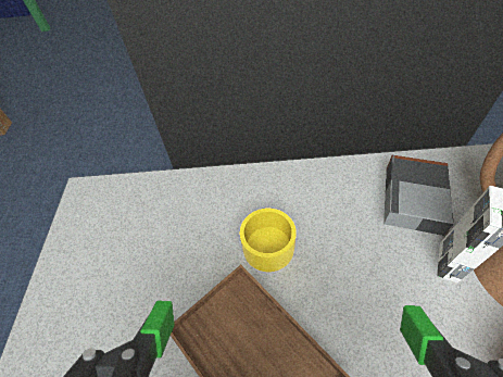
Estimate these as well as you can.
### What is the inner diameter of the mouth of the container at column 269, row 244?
38 mm

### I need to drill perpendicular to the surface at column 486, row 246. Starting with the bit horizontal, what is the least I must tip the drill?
0°

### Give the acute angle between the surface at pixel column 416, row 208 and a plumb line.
90°

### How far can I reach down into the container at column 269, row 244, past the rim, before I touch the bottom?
25 mm

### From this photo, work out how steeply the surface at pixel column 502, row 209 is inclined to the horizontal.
0°

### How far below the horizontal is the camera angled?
52°

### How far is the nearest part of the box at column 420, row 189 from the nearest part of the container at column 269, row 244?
82 mm

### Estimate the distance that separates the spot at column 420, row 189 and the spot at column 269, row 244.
141 mm

